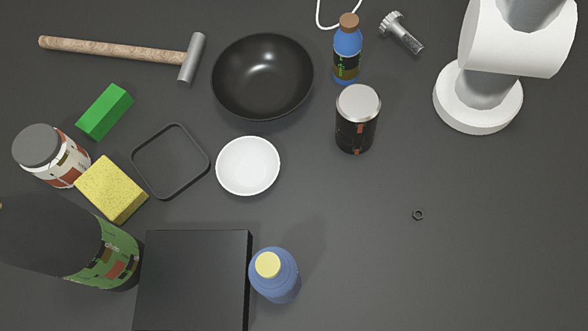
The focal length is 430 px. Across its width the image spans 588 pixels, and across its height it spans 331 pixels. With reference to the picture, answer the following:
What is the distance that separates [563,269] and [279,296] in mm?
422

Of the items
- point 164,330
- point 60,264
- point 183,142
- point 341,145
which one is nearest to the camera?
point 60,264

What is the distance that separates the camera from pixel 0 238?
0.425 meters

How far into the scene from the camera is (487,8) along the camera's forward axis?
54.9 cm

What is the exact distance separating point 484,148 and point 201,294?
50.8 centimetres

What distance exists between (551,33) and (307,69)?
1.229ft

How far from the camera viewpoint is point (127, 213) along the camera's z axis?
2.280ft

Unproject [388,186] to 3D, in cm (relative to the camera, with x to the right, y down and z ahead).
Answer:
(15.5, 3.4, 70.0)

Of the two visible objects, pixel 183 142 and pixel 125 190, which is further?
pixel 183 142

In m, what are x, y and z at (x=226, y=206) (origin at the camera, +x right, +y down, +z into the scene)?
(-0.112, 0.068, 0.707)

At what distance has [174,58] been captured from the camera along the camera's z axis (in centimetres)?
80.6

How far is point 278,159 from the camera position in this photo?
2.286 feet

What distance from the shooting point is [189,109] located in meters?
0.786

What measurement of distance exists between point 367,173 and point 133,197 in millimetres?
383

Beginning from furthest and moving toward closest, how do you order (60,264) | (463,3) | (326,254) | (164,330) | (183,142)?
(463,3) > (183,142) > (326,254) > (164,330) > (60,264)

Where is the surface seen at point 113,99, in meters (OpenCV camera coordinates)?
(-0.322, -0.118, 0.764)

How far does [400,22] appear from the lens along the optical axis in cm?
80.1

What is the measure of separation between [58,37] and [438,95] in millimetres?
733

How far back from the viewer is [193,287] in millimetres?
616

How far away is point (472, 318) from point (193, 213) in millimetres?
454

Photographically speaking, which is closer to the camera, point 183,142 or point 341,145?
point 341,145

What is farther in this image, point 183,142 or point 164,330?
point 183,142

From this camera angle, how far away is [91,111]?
2.486 ft
